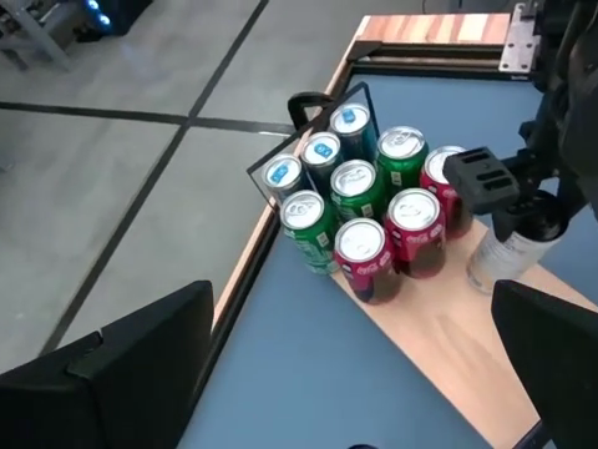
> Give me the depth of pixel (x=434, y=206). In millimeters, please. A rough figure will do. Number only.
436
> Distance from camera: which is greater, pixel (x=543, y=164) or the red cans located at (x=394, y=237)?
red cans located at (x=394, y=237)
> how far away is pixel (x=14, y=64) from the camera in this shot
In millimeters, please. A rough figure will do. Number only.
3131
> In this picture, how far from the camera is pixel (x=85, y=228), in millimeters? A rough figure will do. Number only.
1958
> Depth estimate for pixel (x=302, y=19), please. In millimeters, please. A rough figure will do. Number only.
2298
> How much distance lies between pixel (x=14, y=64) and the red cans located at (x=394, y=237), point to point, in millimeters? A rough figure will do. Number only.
3716
